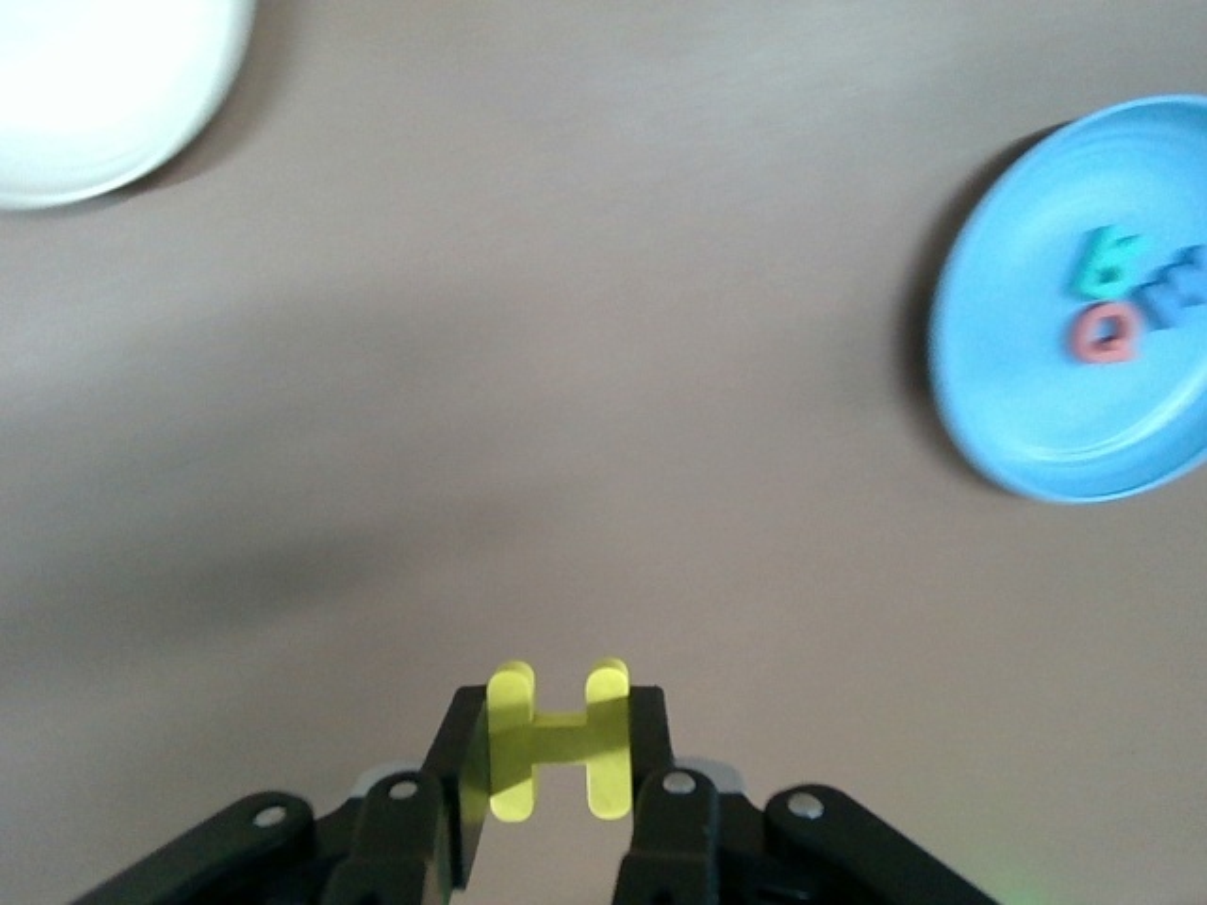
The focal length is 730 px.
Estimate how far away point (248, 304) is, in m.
0.342
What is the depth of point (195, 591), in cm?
38.4
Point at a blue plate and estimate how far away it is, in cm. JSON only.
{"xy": [1070, 302], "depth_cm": 37.3}
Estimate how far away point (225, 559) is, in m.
0.380
